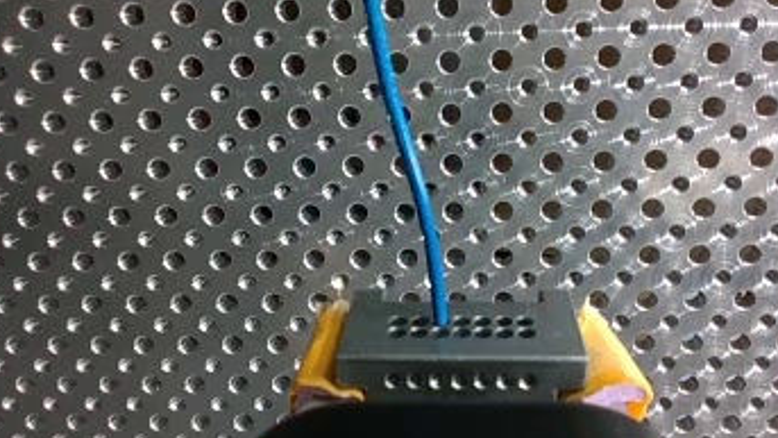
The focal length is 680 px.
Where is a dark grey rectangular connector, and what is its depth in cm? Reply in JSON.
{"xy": [506, 352], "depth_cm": 10.9}
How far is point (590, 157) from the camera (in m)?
0.271
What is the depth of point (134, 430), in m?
0.322
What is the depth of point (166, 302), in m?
0.300
